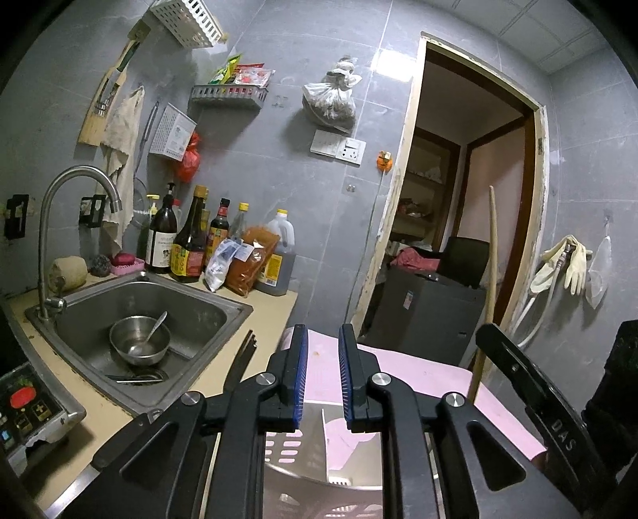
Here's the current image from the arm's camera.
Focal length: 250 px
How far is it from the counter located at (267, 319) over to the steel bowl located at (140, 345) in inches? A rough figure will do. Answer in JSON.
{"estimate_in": 13}

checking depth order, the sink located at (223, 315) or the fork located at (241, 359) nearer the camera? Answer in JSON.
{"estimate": "fork"}

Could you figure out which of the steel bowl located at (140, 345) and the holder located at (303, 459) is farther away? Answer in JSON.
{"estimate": "steel bowl"}

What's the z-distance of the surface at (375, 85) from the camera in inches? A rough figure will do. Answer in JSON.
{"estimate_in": 27}

